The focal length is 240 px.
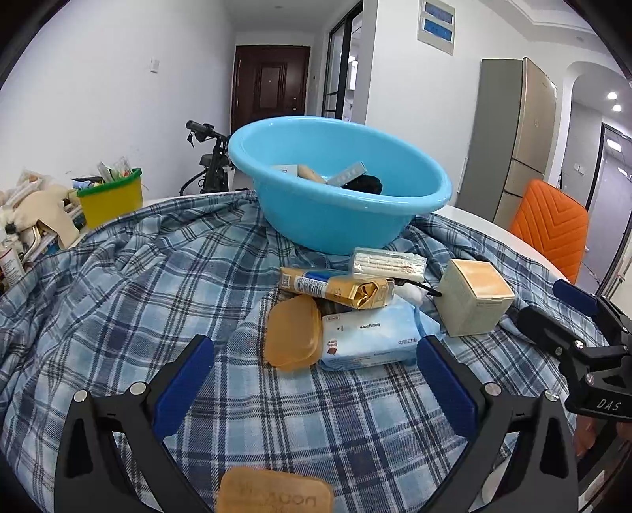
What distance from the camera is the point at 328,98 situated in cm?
237.2

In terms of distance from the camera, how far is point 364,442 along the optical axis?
128mm

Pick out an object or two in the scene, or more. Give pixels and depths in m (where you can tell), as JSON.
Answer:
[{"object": "orange chair", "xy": [551, 229]}, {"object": "blue wipes pack", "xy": [367, 341], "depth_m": 0.166}, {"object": "yellow bin", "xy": [111, 199]}, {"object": "cream square box", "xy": [471, 298], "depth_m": 0.180}, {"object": "cotton-swab pack", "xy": [388, 264], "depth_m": 0.228}, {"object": "amber lid", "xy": [293, 333], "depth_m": 0.173}]

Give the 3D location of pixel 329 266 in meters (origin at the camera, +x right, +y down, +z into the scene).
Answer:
(0.016, -0.001, 0.283)

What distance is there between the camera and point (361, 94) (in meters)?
1.330

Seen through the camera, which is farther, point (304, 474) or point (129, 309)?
point (129, 309)

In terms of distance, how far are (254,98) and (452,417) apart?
14.194 ft

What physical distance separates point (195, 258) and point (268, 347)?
0.143 meters

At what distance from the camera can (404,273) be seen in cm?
22.5

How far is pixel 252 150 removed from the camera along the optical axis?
30.4 centimetres

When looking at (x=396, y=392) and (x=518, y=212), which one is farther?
(x=518, y=212)

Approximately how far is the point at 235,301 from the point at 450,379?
0.666 feet

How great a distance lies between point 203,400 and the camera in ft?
0.446

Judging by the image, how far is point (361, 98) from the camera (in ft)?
4.453

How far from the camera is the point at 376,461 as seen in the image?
0.116 m

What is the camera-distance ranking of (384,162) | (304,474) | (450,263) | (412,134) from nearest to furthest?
(304,474), (450,263), (384,162), (412,134)

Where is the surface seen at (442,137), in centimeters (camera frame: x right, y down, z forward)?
(96.3, -97.6, 146.7)

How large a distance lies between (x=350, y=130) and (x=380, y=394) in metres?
0.427
